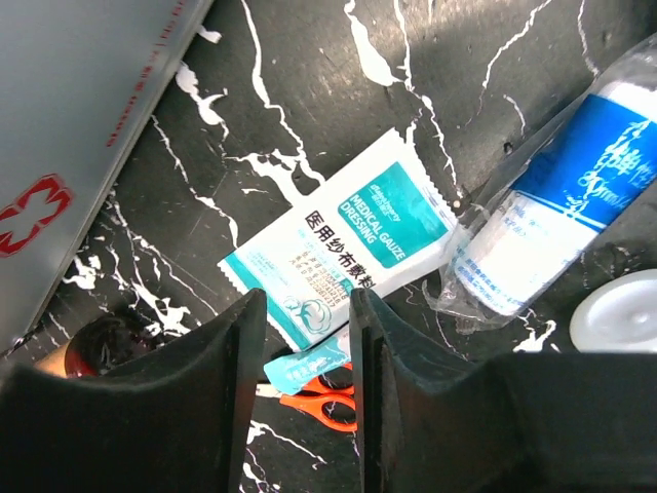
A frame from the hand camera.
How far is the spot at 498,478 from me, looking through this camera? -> 3.8 centimeters.
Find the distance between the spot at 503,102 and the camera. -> 14.3 centimeters.
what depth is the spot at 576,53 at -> 13.3 centimeters.
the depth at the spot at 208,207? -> 18.3 centimeters.
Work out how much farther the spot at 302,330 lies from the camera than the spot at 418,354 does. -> 11.6 centimeters.
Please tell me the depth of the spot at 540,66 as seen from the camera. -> 13.7 centimeters.
